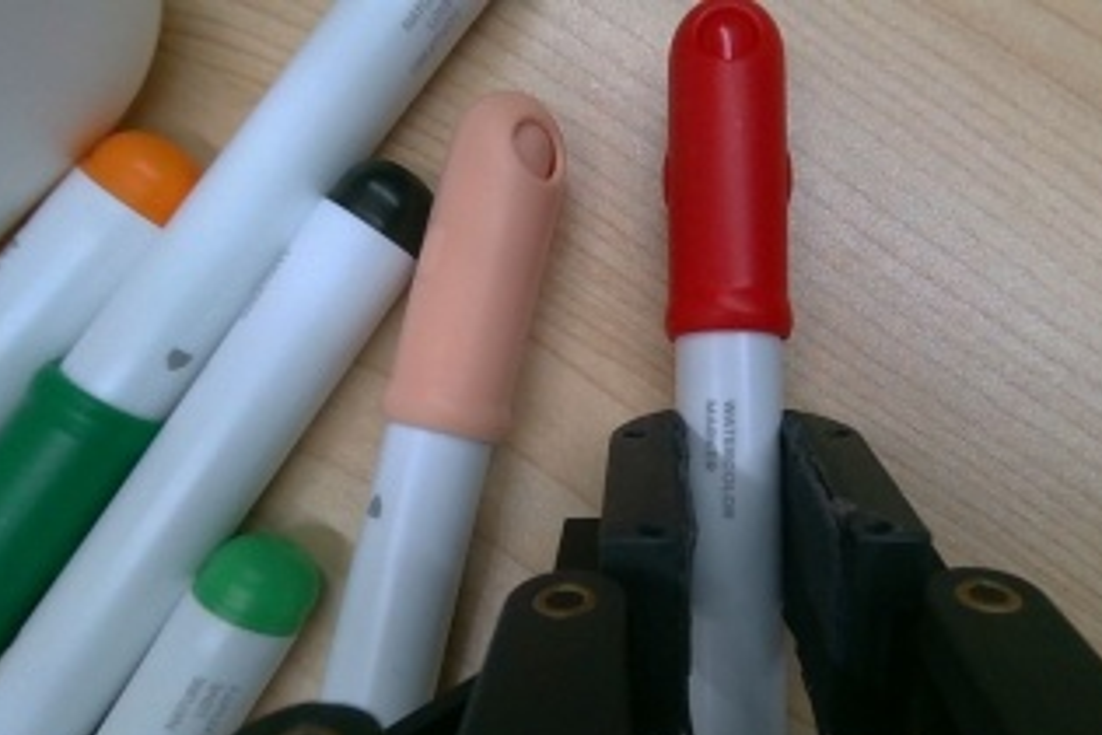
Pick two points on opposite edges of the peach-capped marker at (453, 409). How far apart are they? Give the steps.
Physical span ≈ 1.6 cm
Endpoints: (385, 393), (508, 422)
Span in the image = √((508 − 385)² + (422 − 393)²) = 126 px
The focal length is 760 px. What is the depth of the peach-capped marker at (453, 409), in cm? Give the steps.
Depth = focal length × physical span / span in the image = 760 × 1.6 / 126 = 9.7 cm
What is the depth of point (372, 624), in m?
0.096
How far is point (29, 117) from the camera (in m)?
0.091
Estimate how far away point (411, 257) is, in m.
0.104
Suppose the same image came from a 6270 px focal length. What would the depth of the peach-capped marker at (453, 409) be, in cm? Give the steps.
Depth = focal length × physical span / span in the image = 6270 × 1.6 / 126 = 79.6 cm
